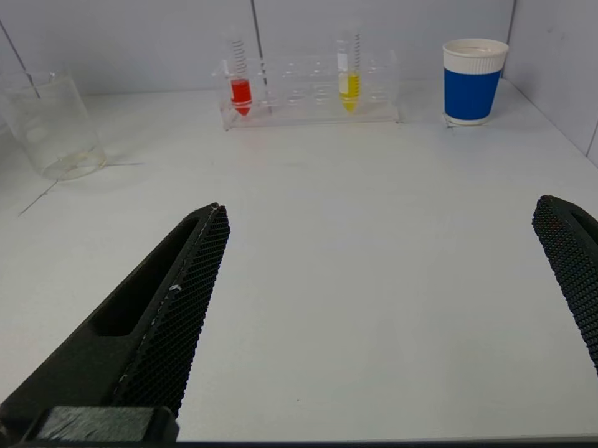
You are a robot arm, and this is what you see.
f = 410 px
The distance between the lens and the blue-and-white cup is 48.9 centimeters.
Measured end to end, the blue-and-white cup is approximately 11.0 centimeters.
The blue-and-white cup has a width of 6.4 centimeters.
